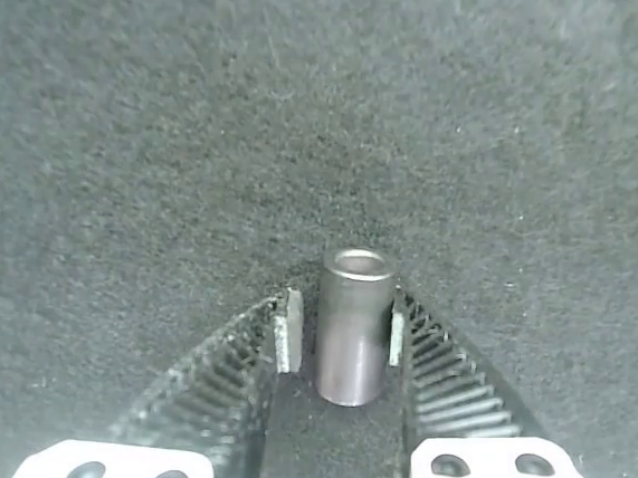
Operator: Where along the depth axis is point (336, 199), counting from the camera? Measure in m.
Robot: About 0.125 meters
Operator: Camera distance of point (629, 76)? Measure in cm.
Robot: About 11.2 centimeters
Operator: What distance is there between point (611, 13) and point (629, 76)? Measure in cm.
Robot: About 1.4 centimeters
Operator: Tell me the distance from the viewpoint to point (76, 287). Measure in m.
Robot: About 0.137 meters
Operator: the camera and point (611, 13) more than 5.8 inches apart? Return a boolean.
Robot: False
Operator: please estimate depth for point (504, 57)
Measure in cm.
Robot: About 11.2 centimeters
